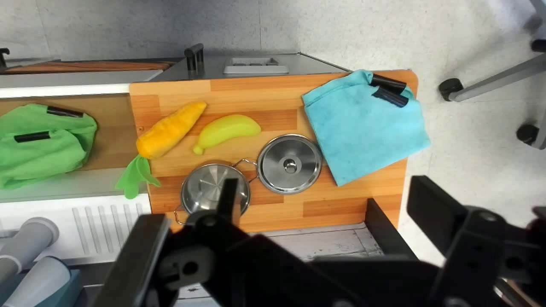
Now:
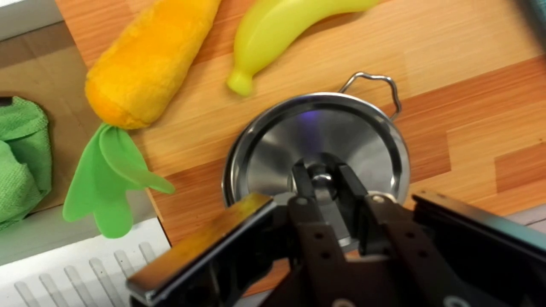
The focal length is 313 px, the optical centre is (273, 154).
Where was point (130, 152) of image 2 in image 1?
[145, 166]
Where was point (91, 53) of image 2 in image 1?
[139, 123]
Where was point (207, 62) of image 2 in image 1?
[187, 136]
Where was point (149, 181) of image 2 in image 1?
[151, 179]
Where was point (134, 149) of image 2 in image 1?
[147, 165]
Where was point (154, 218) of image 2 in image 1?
[146, 193]
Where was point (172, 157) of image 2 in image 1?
[162, 170]
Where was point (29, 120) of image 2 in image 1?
[87, 126]
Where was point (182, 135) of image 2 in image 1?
[169, 162]
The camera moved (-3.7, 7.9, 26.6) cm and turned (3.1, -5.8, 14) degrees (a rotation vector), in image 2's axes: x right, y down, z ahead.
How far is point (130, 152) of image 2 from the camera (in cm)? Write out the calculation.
Match in image 1: (145, 166)
Lens distortion: small
Without the rotation = (145, 166) rotated by (-3.1, 5.8, -14) degrees = (188, 208)
Disparity in x = 188 - 130 = 58 px
Pixels from centre = 188 - 273 = -85 px
Depth = (focal length × move right - pixels from centre × move ahead) / disparity = (313 × (-3.7) - (-85) × 26.6) / 58 = (-1158.1 - (-2261)) / 58 = 1102.9 / 58 = 19.0 cm
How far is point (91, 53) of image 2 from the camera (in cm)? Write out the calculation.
Match in image 1: (139, 123)
Lens distortion: small
Without the rotation = (139, 123) rotated by (-3.1, 5.8, -14) degrees = (174, 169)
Disparity in y = 169 - 53 = 116 px
Pixels from centre = 169 - 154 = 15 px
Depth = (focal length × move down - pixels from centre × move ahead) / disparity = (313 × 7.9 - 15 × 26.6) / 116 = (2472.7 - 399) / 116 = 2073.7 / 116 = 17.9 cm
